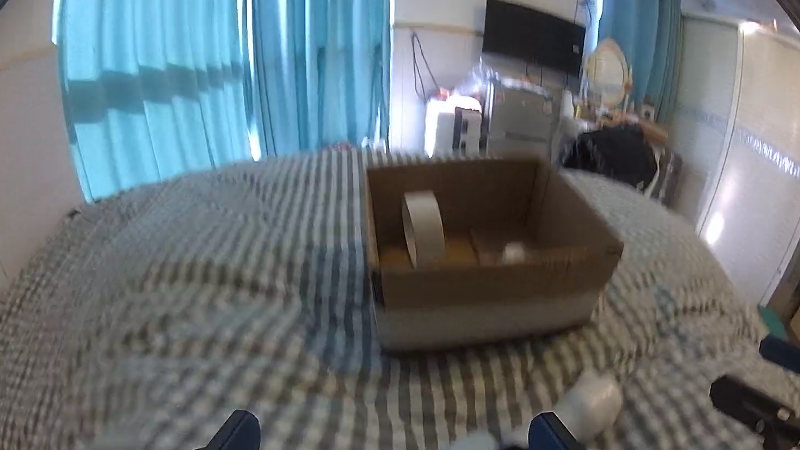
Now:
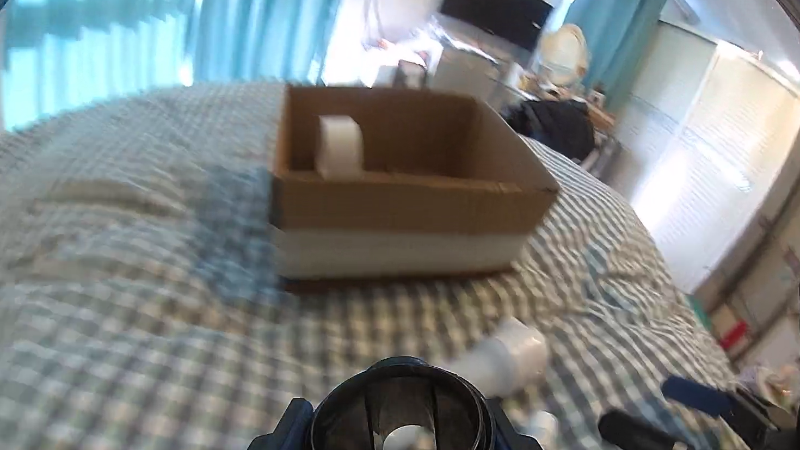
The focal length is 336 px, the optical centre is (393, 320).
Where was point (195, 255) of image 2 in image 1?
[305, 331]
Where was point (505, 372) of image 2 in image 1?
[585, 421]
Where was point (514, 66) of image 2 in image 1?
[565, 95]
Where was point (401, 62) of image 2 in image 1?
[458, 110]
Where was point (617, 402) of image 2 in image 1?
[683, 437]
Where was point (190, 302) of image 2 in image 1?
[308, 376]
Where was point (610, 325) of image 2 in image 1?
[679, 362]
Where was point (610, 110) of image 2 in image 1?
[662, 123]
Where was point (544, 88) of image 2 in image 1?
[598, 113]
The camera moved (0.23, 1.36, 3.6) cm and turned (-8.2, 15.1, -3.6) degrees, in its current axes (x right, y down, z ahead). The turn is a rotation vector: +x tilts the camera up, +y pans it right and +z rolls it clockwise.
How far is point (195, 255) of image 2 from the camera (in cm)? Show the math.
Same point in image 1: (305, 331)
Lens distortion: too large to triangulate
Depth ≈ 22.1 cm
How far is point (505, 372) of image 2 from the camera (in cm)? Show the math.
Same point in image 1: (585, 421)
Lens distortion: too large to triangulate
Depth ≈ 20.1 cm
